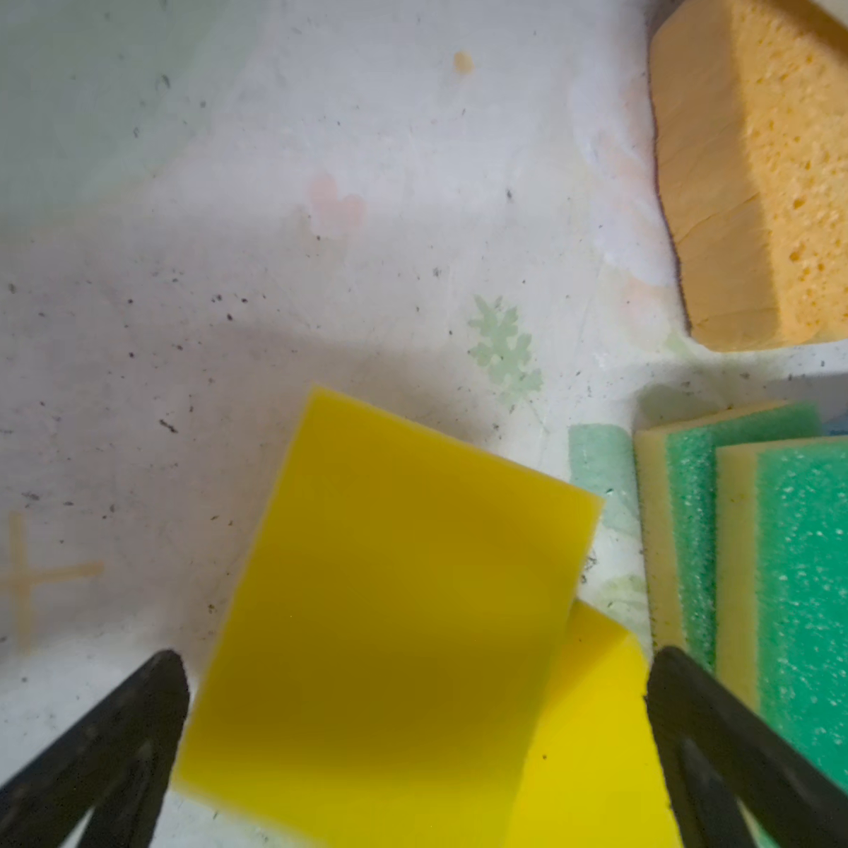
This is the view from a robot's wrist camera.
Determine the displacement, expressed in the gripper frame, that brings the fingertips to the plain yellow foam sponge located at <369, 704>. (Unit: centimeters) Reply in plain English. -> Move 1.0 cm to the left, 0.7 cm down and 0.1 cm forward.
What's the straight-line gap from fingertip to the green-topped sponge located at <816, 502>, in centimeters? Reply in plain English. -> 13.0 cm in a straight line.
